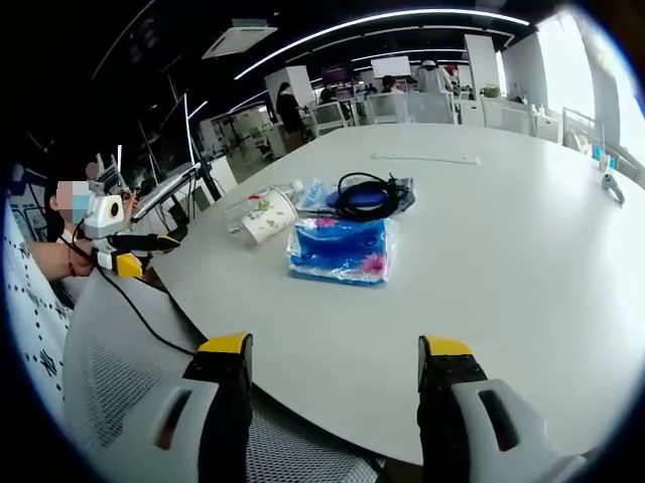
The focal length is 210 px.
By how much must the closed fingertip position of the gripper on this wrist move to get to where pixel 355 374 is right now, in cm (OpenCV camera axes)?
(0.9, 5.8, 3.2)

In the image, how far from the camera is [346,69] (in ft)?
8.550

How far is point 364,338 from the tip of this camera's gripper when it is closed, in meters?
0.070

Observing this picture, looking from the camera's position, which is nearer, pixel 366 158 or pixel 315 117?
pixel 366 158

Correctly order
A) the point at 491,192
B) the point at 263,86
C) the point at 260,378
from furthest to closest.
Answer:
the point at 263,86, the point at 491,192, the point at 260,378

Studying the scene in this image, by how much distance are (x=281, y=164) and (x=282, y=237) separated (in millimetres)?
521

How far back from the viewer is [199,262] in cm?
37.1

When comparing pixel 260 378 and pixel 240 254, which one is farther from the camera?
pixel 240 254

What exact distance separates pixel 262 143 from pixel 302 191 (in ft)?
15.165

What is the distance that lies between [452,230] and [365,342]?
7.73 inches

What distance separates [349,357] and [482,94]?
394.5cm

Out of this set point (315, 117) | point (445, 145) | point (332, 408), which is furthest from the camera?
point (315, 117)

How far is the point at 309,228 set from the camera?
31.2cm

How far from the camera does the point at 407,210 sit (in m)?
0.327

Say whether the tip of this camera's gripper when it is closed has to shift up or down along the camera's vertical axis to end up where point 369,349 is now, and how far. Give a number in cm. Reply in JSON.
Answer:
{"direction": "down", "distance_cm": 4.0}

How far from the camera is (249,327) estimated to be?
0.740 ft

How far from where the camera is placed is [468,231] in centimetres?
25.5

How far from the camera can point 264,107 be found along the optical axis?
4580 mm

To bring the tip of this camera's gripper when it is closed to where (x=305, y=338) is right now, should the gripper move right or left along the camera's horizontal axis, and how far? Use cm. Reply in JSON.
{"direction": "left", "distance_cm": 3.7}

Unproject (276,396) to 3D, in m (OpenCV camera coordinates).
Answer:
(-0.051, 0.140, 0.155)

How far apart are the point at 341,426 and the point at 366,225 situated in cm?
21.7

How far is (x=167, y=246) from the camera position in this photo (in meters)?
0.291

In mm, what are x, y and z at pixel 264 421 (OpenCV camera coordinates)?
(-61, 159, 135)

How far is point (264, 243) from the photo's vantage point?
35.7 centimetres

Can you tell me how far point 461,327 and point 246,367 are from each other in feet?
0.600

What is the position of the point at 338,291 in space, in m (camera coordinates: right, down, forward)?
(0.007, 0.053, 0.239)

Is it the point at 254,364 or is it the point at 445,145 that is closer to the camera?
the point at 254,364
